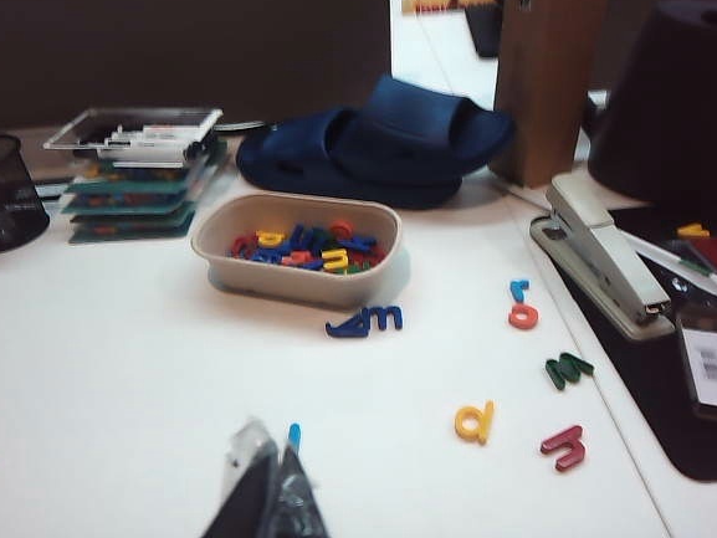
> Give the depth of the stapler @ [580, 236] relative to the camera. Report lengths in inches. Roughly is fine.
19 in.
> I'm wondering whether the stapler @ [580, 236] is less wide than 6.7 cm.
Yes.
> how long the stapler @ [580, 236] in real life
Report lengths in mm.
151 mm.
